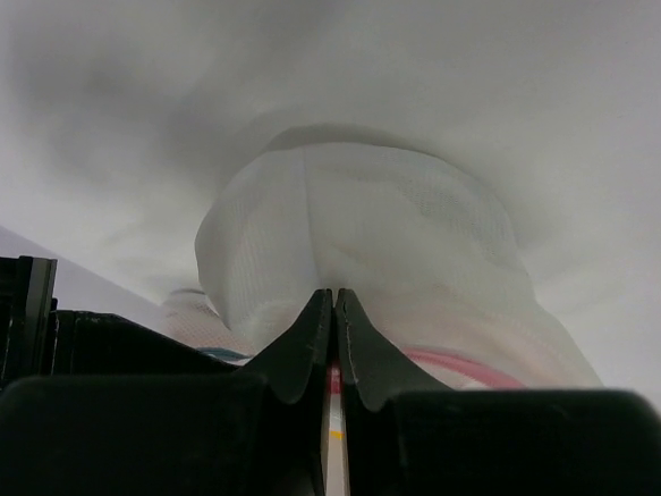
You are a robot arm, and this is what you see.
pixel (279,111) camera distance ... 18 cm
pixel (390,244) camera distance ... 16 cm
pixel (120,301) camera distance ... 56 cm
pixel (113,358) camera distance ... 14 cm
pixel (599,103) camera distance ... 14 cm
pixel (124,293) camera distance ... 56 cm
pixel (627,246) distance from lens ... 19 cm
